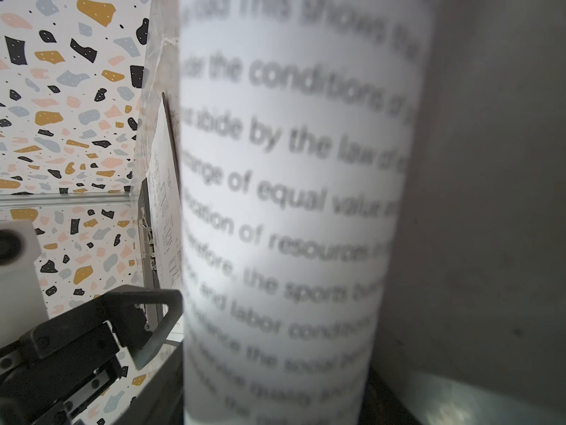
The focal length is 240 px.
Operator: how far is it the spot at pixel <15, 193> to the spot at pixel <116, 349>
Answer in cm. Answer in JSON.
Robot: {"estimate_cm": 87.9}
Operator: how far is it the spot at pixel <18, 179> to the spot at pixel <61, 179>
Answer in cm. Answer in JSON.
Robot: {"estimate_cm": 9.7}
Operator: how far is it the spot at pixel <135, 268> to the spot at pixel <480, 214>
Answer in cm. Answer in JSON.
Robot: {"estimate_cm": 99.5}
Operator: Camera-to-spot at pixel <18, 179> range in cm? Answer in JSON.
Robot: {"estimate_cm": 64.2}
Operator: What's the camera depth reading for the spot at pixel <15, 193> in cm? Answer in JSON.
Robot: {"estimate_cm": 68.9}
